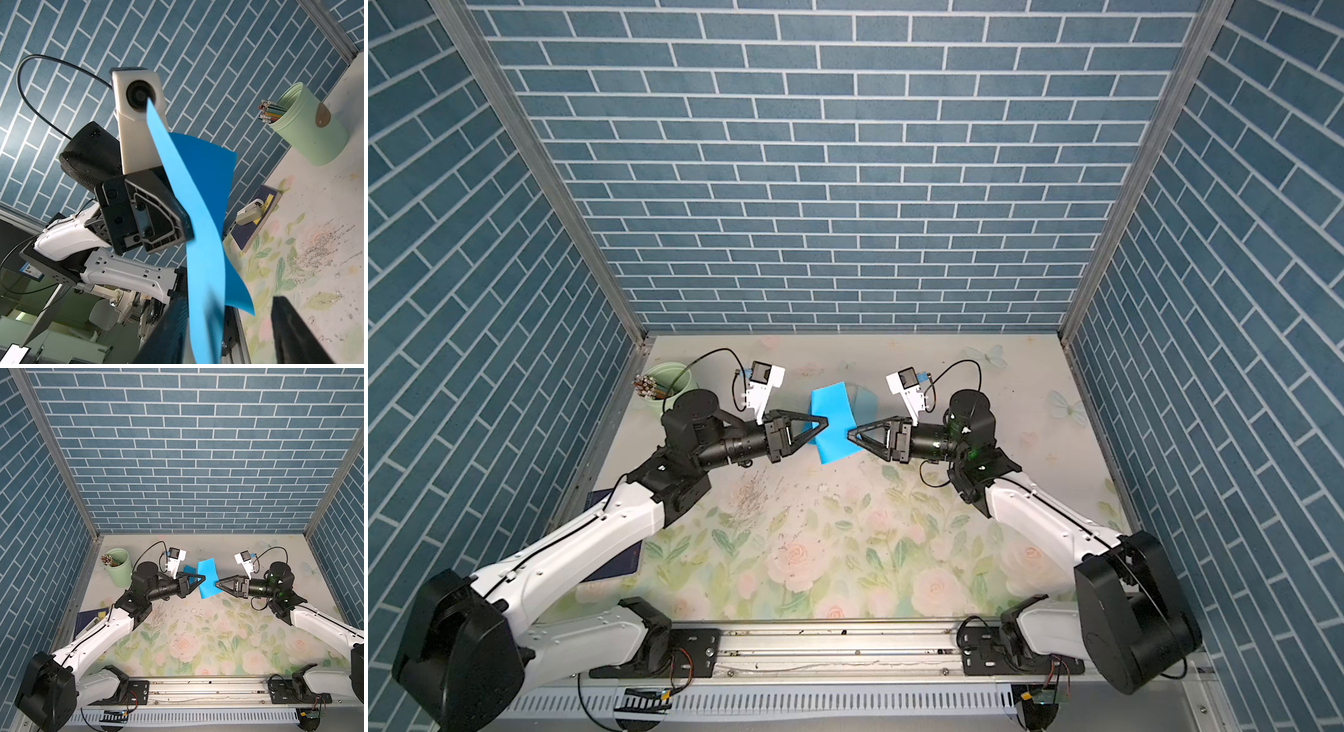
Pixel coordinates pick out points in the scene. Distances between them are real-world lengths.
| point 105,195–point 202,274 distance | 4.7 inches |
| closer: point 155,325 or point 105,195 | Point 105,195 |
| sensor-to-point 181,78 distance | 25.0 inches |
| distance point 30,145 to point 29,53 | 8.9 inches |
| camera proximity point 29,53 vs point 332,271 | Point 332,271 |
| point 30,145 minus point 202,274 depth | 23.1 inches |
